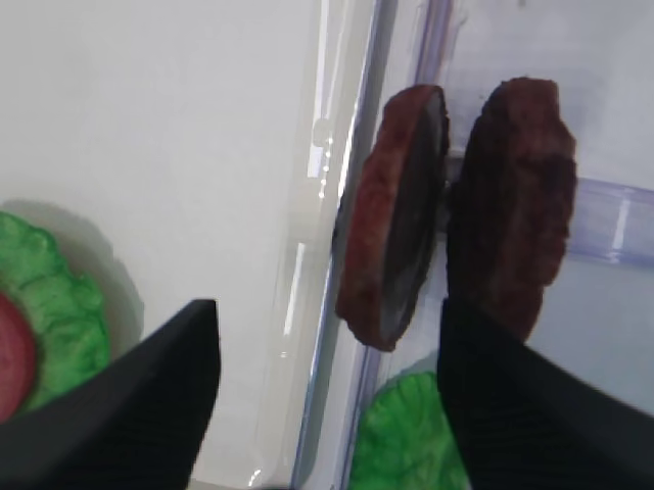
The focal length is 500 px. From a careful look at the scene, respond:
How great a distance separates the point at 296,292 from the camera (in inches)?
9.24

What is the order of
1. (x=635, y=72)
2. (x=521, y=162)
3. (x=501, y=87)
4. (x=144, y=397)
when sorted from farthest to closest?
(x=635, y=72)
(x=501, y=87)
(x=521, y=162)
(x=144, y=397)

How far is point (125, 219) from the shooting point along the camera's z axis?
0.233 m

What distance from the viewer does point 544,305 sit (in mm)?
229

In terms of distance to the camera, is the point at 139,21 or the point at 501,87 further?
the point at 139,21

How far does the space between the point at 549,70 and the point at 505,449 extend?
0.582 feet

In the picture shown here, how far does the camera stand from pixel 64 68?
22.4 centimetres

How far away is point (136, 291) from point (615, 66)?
0.770 ft

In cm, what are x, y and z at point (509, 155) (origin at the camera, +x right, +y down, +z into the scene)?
(4.9, -2.0, 13.7)

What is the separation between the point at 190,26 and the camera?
0.216 meters

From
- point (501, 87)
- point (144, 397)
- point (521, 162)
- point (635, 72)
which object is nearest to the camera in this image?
point (144, 397)

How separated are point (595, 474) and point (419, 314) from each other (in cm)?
17.9

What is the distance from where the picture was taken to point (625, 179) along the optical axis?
8.54 inches

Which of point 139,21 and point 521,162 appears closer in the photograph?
point 521,162

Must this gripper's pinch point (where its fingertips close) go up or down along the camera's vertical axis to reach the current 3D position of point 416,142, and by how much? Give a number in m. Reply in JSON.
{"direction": "up", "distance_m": 0.051}

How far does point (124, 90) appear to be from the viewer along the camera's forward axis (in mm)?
223

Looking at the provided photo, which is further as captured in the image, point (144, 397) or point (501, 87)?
point (501, 87)

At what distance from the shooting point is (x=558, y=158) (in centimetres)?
12.8

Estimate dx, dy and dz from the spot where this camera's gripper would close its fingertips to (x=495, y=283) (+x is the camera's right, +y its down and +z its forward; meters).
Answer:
(0.046, -0.010, 0.015)

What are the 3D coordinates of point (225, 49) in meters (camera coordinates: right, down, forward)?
(-0.045, -0.078, 0.217)

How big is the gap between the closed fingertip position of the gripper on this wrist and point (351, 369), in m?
0.127

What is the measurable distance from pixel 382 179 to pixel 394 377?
0.135 metres

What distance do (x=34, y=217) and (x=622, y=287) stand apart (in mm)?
272

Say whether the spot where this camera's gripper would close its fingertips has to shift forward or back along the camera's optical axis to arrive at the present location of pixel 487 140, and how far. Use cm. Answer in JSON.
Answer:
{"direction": "forward", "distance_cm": 5.2}

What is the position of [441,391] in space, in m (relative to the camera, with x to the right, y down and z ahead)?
(0.027, 0.039, 0.119)

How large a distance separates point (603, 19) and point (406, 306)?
14.5 centimetres

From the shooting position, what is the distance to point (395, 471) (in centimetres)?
23.4
